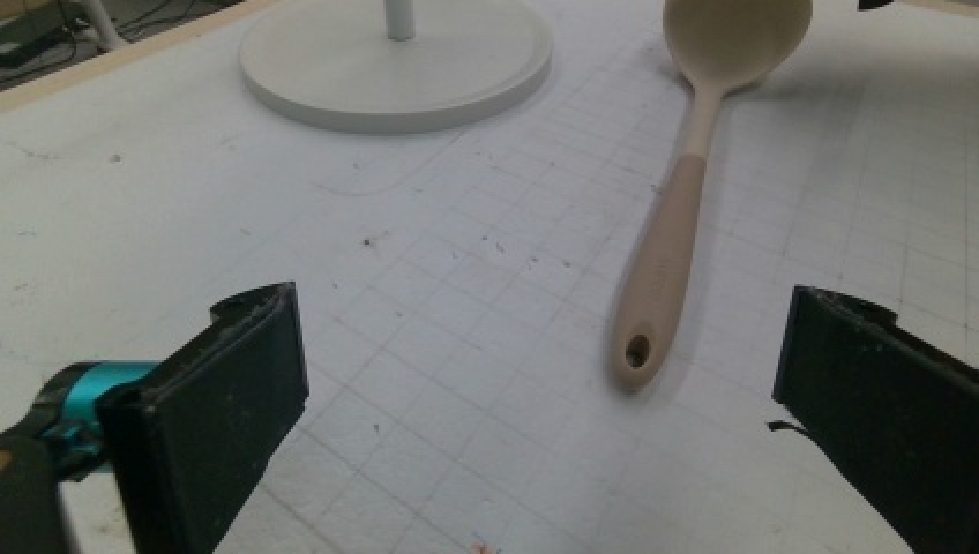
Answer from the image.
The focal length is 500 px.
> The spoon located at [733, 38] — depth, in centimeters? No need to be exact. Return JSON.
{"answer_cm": 32}
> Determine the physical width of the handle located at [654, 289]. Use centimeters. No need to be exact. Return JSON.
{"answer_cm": 2}
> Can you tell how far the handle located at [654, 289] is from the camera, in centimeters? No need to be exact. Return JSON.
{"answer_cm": 19}
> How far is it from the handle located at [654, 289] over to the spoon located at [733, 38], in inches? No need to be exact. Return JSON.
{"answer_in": 9}
